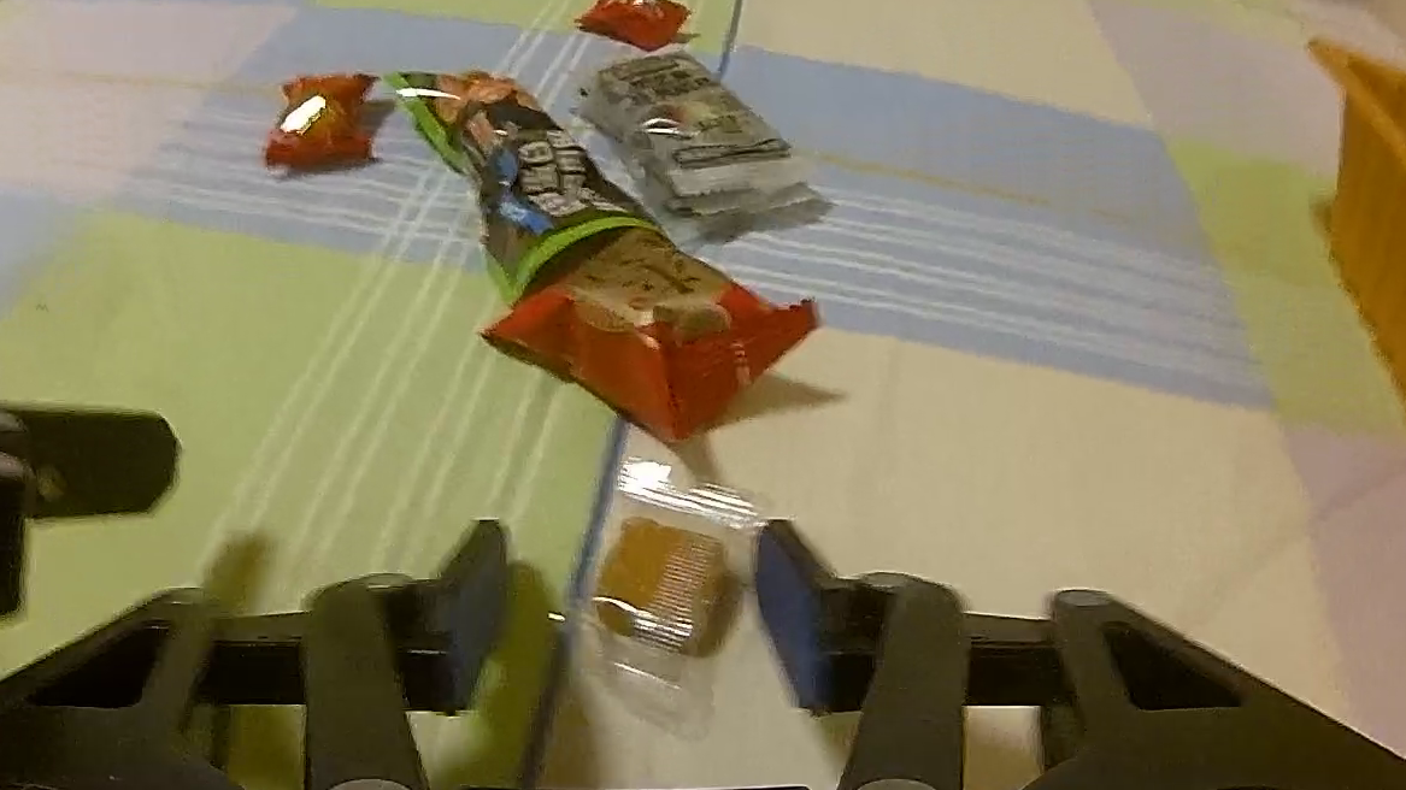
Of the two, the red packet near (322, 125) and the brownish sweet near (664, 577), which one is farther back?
I'd go with the red packet.
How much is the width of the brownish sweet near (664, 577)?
Somewhere near 2.1 cm.
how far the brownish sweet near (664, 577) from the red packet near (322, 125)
Around 17.8 cm, point to point.
